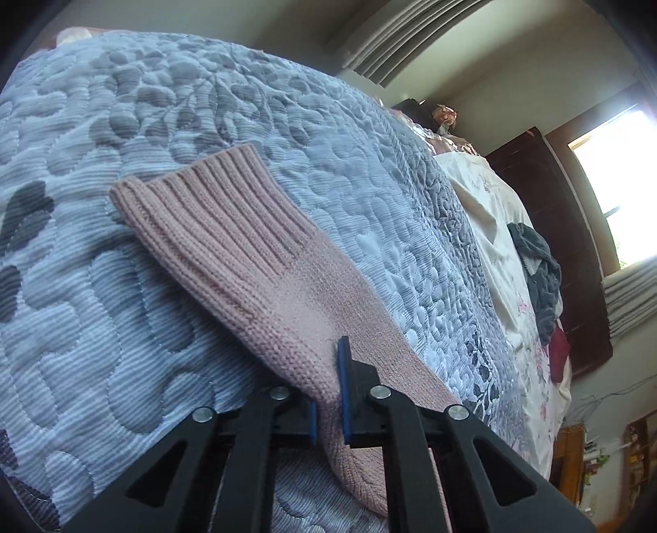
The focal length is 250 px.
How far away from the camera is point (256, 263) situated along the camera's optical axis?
10.2 centimetres

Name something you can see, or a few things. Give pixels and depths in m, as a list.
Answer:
- pale sheet (489, 230): 0.543 m
- ribbed cuff (197, 213): 0.088 m
- sleeve (263, 263): 0.105 m

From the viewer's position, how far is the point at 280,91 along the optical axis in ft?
0.52

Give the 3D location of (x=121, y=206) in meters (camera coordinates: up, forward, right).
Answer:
(0.027, 0.067, -0.076)

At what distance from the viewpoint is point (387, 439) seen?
0.06 metres

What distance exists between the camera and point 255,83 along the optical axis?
13.9cm

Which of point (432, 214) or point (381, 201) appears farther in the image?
point (432, 214)

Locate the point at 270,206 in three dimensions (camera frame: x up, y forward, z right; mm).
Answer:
(36, 117, -28)

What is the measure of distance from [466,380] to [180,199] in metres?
0.29

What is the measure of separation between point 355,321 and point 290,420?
7.8 centimetres

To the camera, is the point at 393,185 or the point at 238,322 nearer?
the point at 238,322

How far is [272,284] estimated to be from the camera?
10.3cm

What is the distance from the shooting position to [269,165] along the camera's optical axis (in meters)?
0.14

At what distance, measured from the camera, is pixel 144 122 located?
0.08 metres

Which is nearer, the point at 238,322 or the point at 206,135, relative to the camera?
the point at 238,322

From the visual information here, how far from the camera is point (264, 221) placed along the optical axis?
0.371ft

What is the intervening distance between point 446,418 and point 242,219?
110mm

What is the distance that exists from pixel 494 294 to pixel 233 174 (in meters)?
0.49
